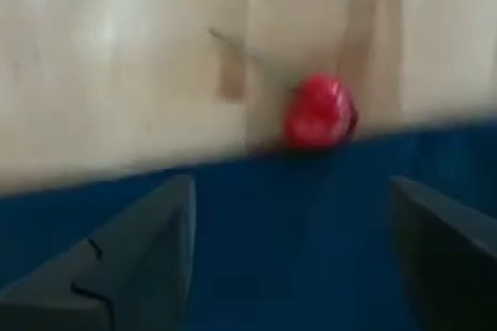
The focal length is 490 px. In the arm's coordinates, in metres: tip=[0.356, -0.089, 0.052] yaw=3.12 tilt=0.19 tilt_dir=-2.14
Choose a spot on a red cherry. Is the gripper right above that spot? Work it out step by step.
Red cherry: at (321, 123)
Going straight down, the gripper lands at: (270, 132)
Error right in the image ≈ 0.016 m
Error up in the image ≈ 0.005 m
Image right, in the arm's axes = (cos(yaw), sin(yaw)) = (cos(3.12), sin(3.12)) = (-1.000, 0.022)
Image up, in the arm's axes = (-sin(yaw), cos(yaw)) = (-0.022, -1.000)
Move = error right × image right + error up × image up = 0.016 × (-1.000, 0.022) + 0.005 × (-0.022, -1.000) = (-0.016, -0.005) m
Target = tip + move = (0.356, -0.089) + (-0.016, -0.005) = (0.340, -0.094) m
Length of the move = √((-0.016)² + (-0.005)²) = 0.017 m
Lined up (within 0.02 m)? 0.017 < 0.02, so yes
